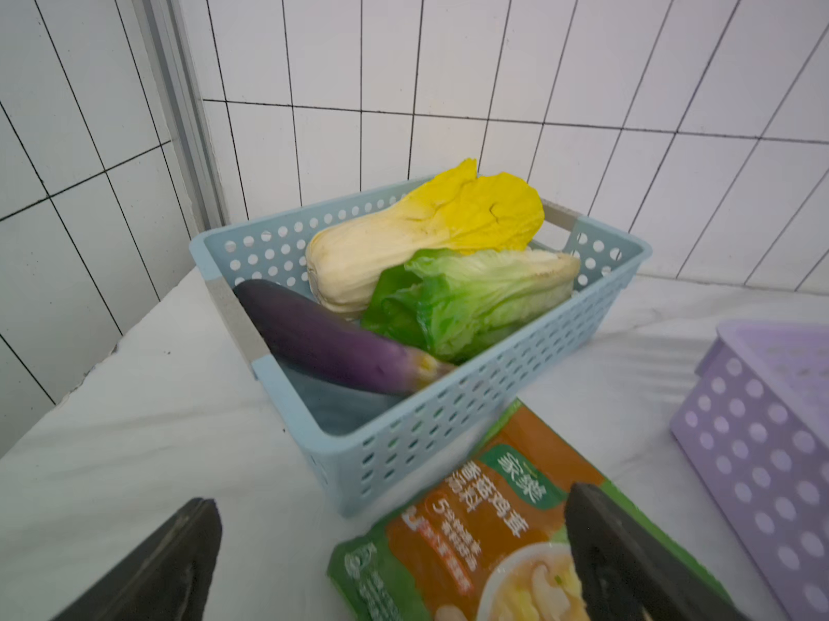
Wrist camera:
In the photo, does the lilac basket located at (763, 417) appear to the left of the hand?
No

Along the approach direction, how far is the lilac basket past the fingertips, in inches? Round it.
The lilac basket is 3 inches ahead.

